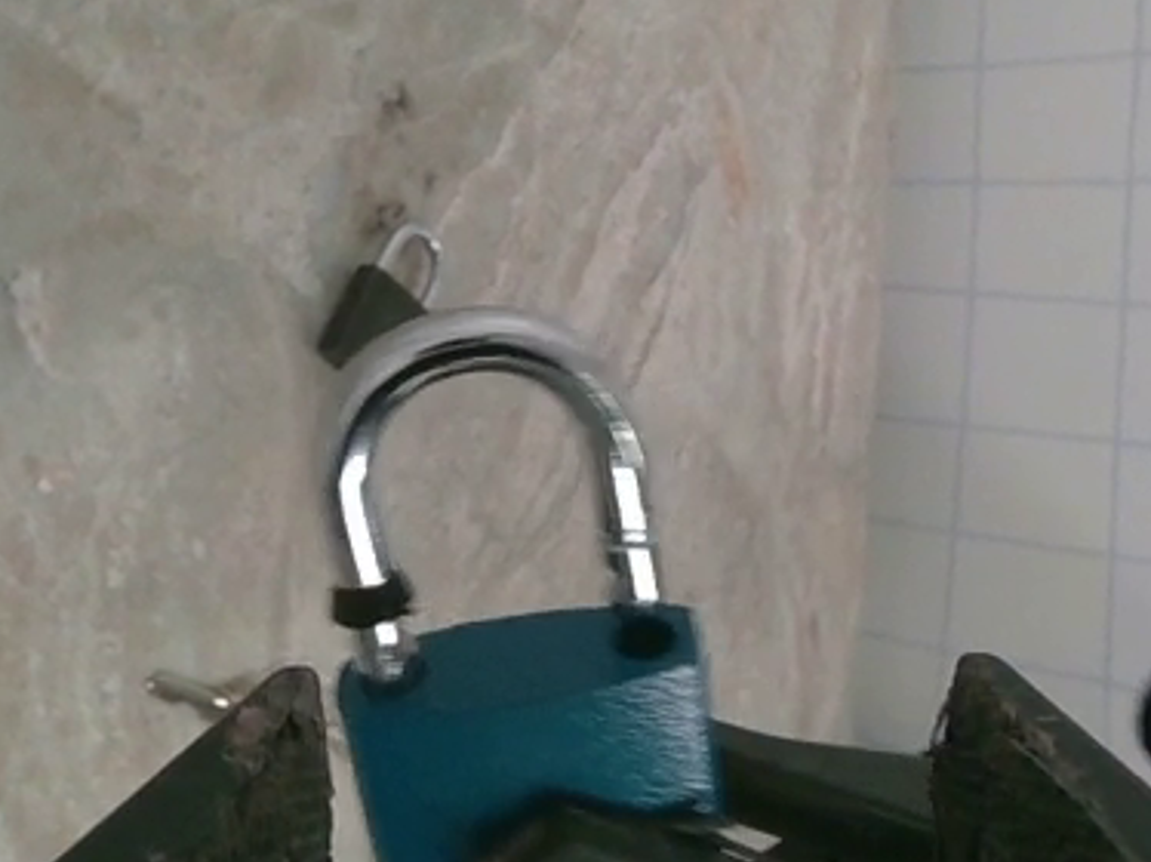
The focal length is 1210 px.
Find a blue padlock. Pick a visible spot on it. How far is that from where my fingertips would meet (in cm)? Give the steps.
Where the fingertips would meet: pixel (635, 729), depth ≈ 9.6 cm
Blue padlock: pixel (487, 721), depth ≈ 11.6 cm
Forward = object depth - fingertip depth = 11.6 - 9.6 = 2.0 cm
Right of the fingertips ≈ -1.4 cm
Down from the fingertips ≈ 0.6 cm
Straight-line distance = √(forward² + right² + down²) = √(2.0² + (-1.4)² + 0.6²) = 2.5 cm
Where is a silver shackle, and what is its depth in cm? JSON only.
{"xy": [469, 340], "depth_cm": 12.1}
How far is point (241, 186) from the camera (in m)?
0.31
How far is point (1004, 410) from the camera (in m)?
0.71
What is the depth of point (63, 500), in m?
0.27
